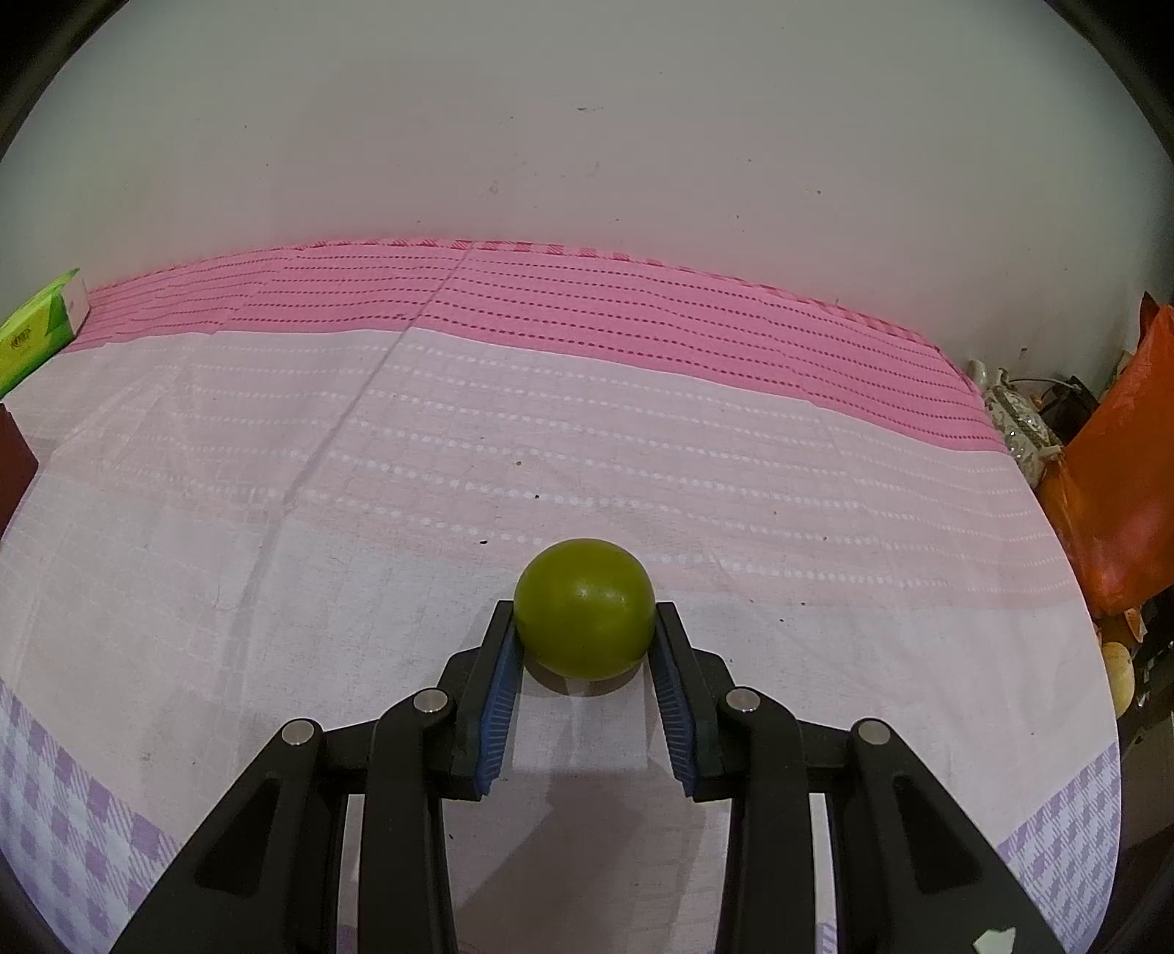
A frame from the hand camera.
Question: What's the actual width across the green fruit at (585, 604)? No need to be exact.
Answer: 3 cm.

Question: please estimate depth for the cloth at (303, 461)
No need to be exact.
Answer: 15 cm.

Question: What's the spatial distance between the green fruit at (585, 604) and the cloth at (303, 461)? No need to be exact.
Answer: 13 cm.

